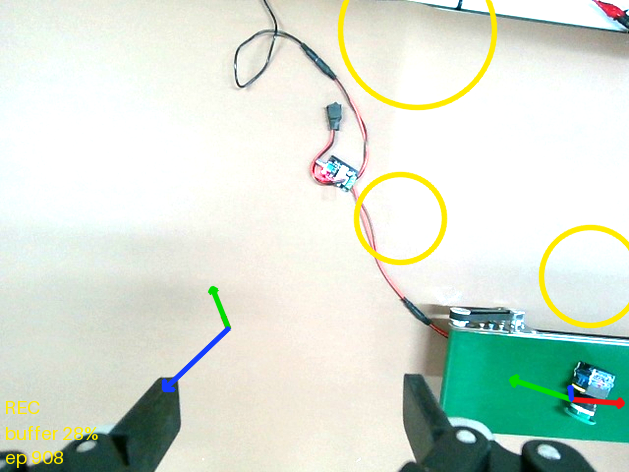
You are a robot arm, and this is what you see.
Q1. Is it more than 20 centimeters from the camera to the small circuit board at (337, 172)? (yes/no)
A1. yes

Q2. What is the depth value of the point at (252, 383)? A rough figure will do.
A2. approximately 60 centimeters

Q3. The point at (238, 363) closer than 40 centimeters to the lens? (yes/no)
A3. no

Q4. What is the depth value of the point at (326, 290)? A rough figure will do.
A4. approximately 59 centimeters

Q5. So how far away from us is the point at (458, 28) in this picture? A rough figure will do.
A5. approximately 56 centimeters

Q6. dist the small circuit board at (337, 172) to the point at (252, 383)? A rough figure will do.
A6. approximately 36 centimeters

